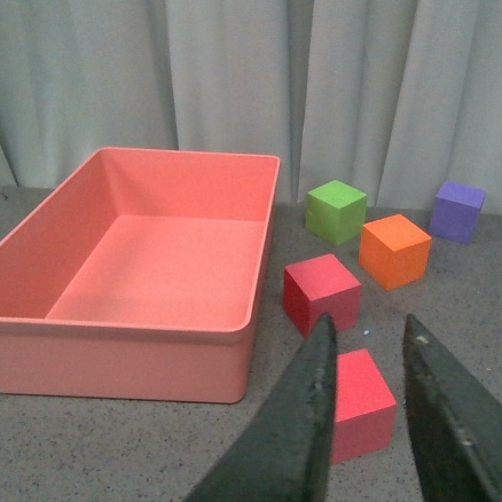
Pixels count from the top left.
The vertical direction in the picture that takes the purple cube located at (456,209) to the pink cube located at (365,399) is down.
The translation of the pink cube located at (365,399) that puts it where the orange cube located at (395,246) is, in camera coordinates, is 2.1 in right, 4.6 in up and 7.1 in forward.
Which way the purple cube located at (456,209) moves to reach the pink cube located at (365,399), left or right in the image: left.
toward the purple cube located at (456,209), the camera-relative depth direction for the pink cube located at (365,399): farther
